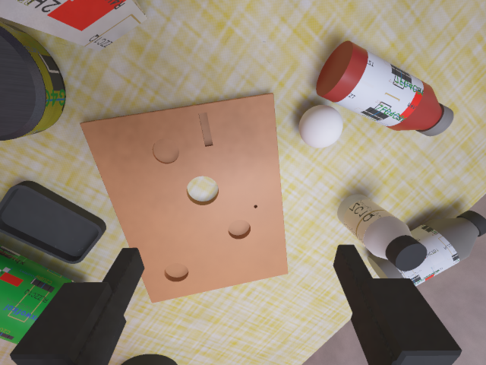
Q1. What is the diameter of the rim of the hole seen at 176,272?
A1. 2.8 centimeters

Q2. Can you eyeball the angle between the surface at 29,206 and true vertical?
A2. 90°

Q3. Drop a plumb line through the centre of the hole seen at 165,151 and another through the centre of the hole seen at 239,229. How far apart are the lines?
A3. 11.6 centimeters

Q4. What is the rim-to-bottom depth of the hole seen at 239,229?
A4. 0.8 centimeters

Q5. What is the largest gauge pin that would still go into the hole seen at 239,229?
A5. 2.6 centimeters

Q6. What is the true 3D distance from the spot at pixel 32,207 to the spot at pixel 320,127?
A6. 28.6 centimeters

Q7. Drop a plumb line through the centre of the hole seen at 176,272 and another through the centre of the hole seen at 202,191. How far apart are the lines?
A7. 10.9 centimeters

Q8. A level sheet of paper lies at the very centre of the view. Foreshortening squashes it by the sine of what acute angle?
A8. 67°

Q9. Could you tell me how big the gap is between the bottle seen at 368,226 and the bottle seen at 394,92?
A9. 7.9 centimeters

